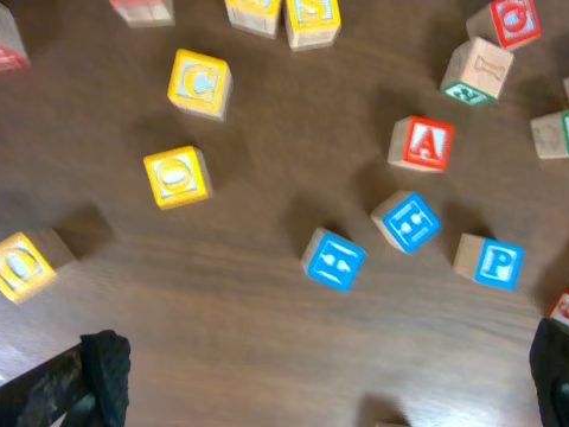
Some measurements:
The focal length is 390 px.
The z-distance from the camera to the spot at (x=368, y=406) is 28.8 centimetres.
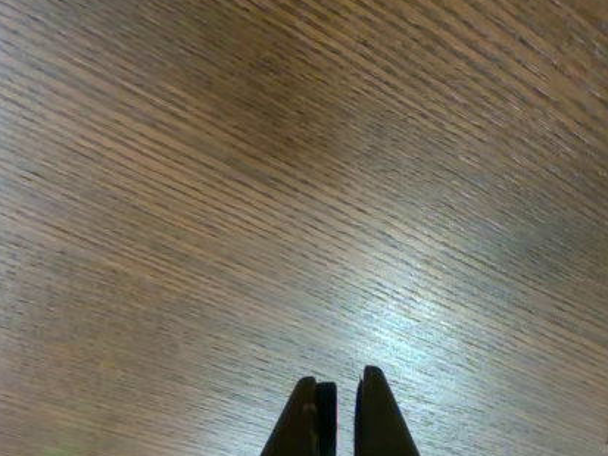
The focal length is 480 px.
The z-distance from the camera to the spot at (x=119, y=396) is 14.9 centimetres.
